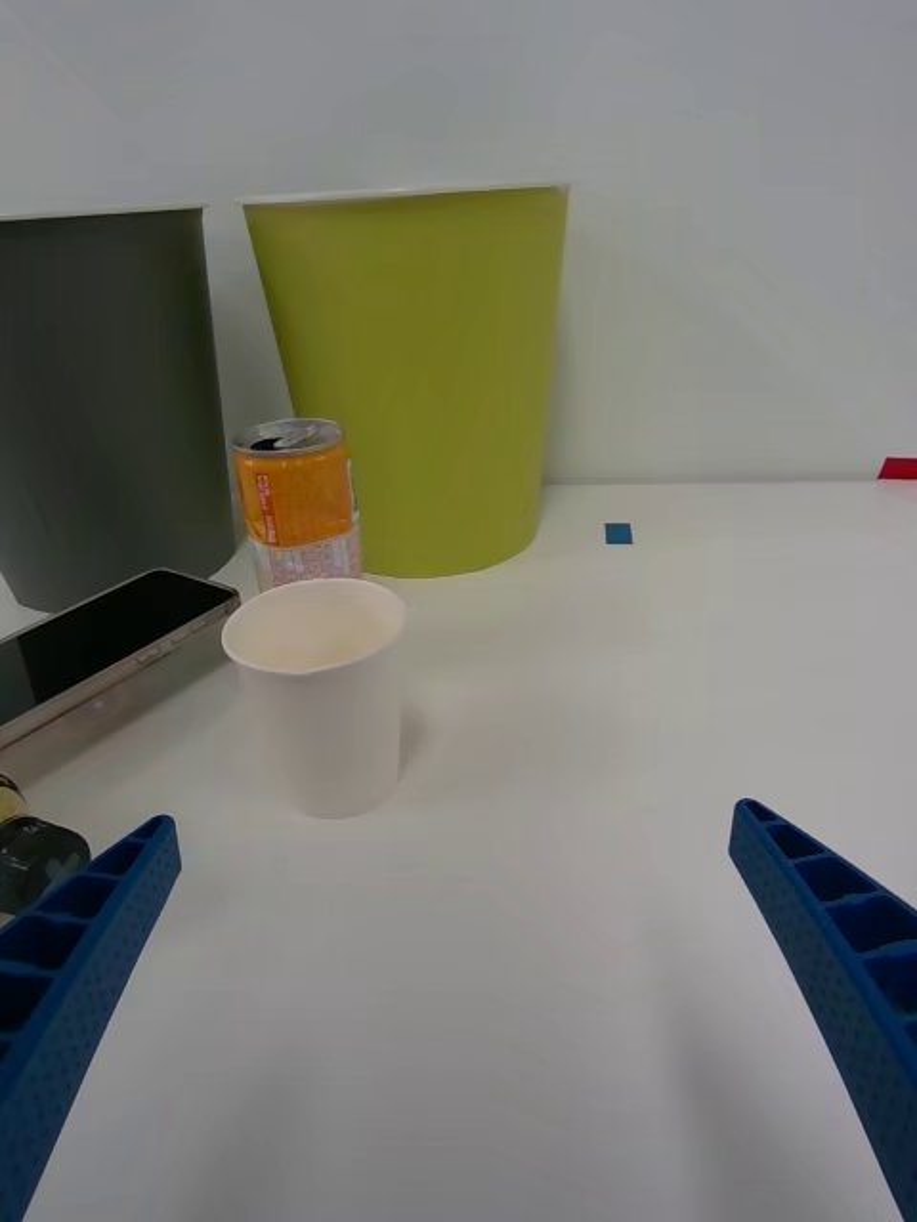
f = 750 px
<question>Determine the bigger item in real life: the white paper cup or the light green bin at (434, 346).</question>
<answer>The light green bin</answer>
<question>In the frame, is the gray bin at (113, 426) to the right or to the left of the light green bin at (434, 346)?</question>
<answer>Left</answer>
<question>Is the white paper cup farther from the camera than the light green bin at (434, 346)? Answer farther if so, closer if not.</question>
<answer>Closer</answer>
